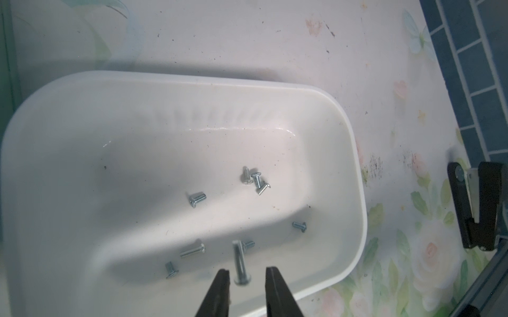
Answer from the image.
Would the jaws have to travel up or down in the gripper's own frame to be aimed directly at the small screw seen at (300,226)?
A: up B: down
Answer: B
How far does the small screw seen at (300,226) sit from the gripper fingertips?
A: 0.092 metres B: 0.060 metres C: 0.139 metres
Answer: C
